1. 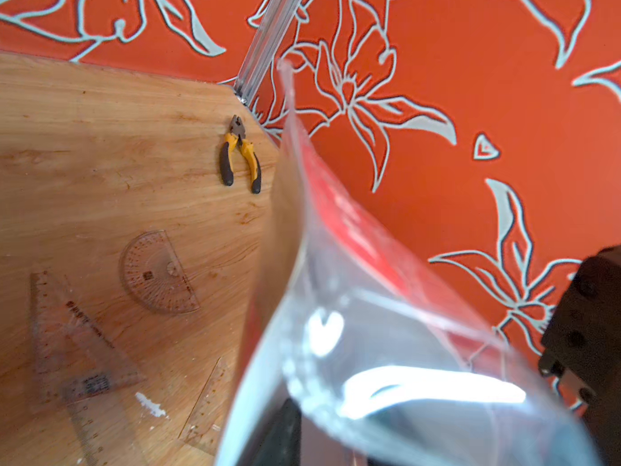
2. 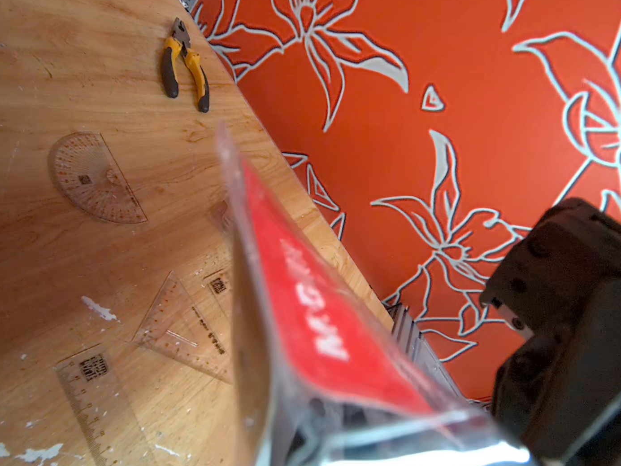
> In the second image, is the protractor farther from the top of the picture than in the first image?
no
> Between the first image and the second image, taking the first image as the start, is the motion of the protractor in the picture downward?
no
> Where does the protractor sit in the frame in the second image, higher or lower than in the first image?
higher
